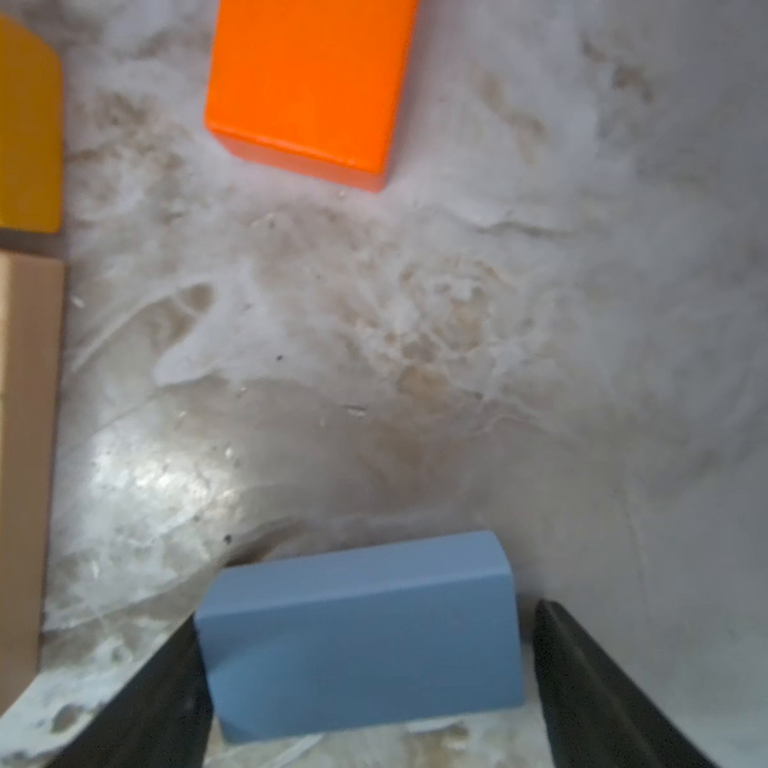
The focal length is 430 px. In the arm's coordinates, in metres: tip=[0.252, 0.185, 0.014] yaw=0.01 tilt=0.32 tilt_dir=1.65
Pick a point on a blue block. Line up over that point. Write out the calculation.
Blue block: at (374, 635)
Spot straight below the gripper: (383, 627)
Gap right in the picture ≈ -0.001 m
Gap up in the picture ≈ 0.009 m
Picture right, in the arm's axes = (cos(yaw), sin(yaw)) = (cos(0.01), sin(0.01)) = (1.000, 0.010)
Picture up, in the arm's axes = (-sin(yaw), cos(yaw)) = (-0.010, 1.000)
Move = gap right × picture right + gap up × picture up = -0.001 × (1.000, 0.010) + 0.009 × (-0.010, 1.000) = (-0.001, 0.009) m
Target = tip + move = (0.252, 0.185) + (-0.001, 0.009) = (0.251, 0.194) m
Distance to move = √((-0.001)² + 0.009²) = 0.009 m
Lined up before the move (within 0.02 m)? 0.009 < 0.02, so yes
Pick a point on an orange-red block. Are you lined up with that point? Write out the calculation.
Orange-red block: at (310, 59)
Spot straight below the gripper: (383, 627)
Gap right in the picture ≈ -0.012 m
Gap up in the picture ≈ 0.100 m
Picture right, in the arm's axes = (cos(yaw), sin(yaw)) = (cos(0.01), sin(0.01)) = (1.000, 0.010)
Picture up, in the arm's axes = (-sin(yaw), cos(yaw)) = (-0.010, 1.000)
Move = gap right × picture right + gap up × picture up = -0.012 × (1.000, 0.010) + 0.100 × (-0.010, 1.000) = (-0.013, 0.100) m
Target = tip + move = (0.252, 0.185) + (-0.013, 0.100) = (0.239, 0.285) m
Distance to move = √((-0.013)² + 0.100²) = 0.101 m
Lined up (within 0.02 m)? 0.101 ≥ 0.02, so no
